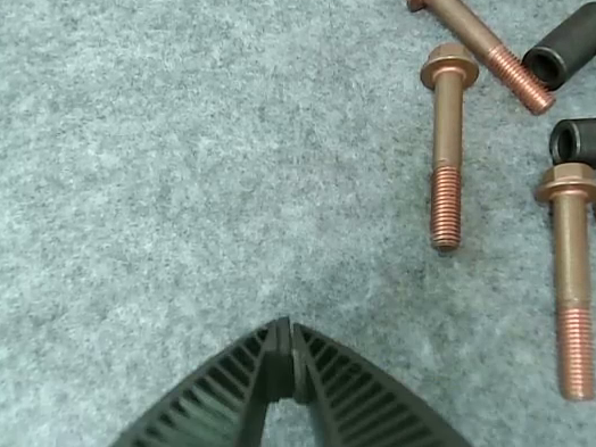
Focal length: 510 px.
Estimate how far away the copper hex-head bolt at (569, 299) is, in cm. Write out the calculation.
True size ≈ 7.4 cm
Edge pixels: (569, 164), (569, 398)
Size in pixels = 398 - 164 = 234 px
Distance = focal length × true size / size in pixels = 510 × 7.4 / 234 = 16.1 cm
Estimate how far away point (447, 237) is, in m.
0.17
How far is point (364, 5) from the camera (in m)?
0.21
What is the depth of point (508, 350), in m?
0.16
